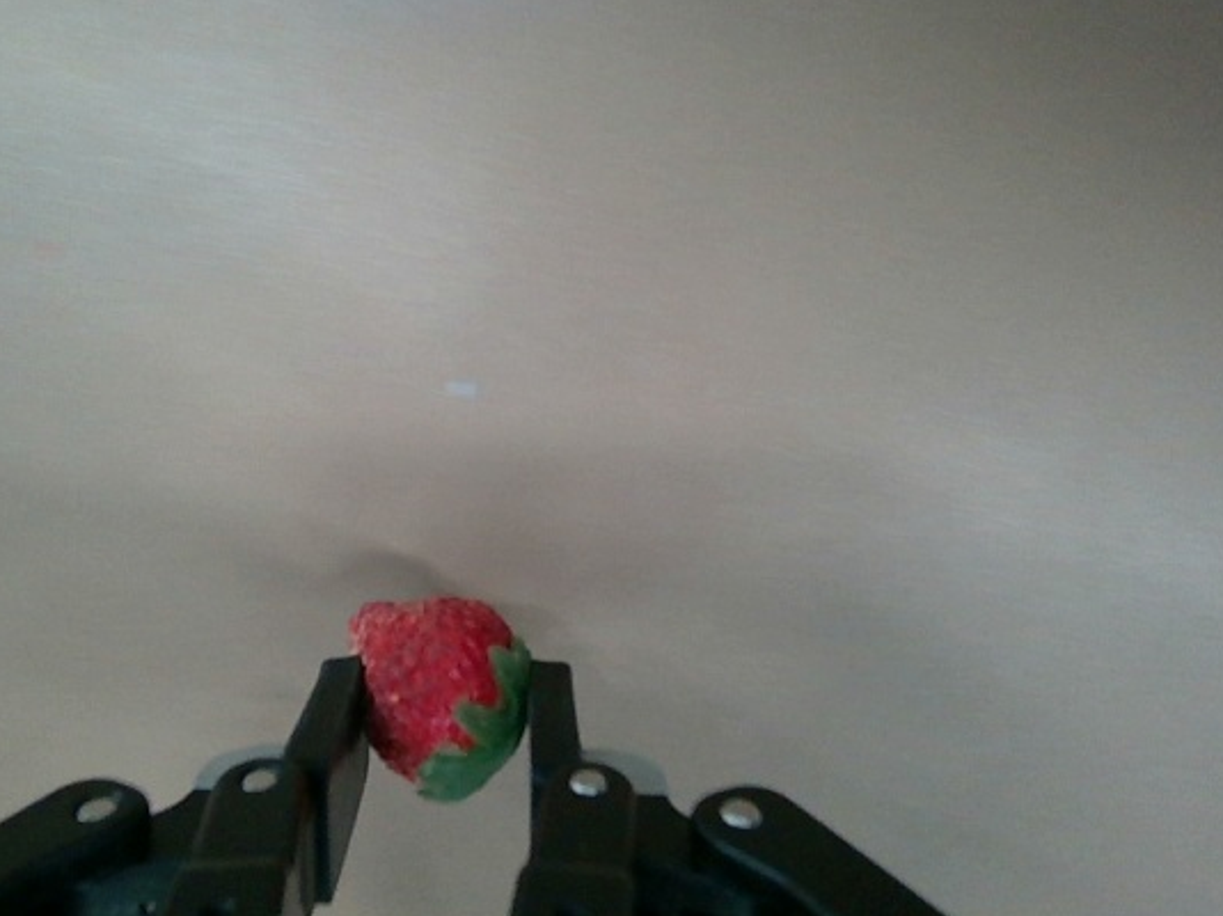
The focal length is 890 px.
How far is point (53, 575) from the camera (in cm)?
17.6
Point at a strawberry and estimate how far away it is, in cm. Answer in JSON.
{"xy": [445, 665], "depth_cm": 14.0}
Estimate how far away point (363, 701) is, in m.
0.151
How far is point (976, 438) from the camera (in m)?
0.176
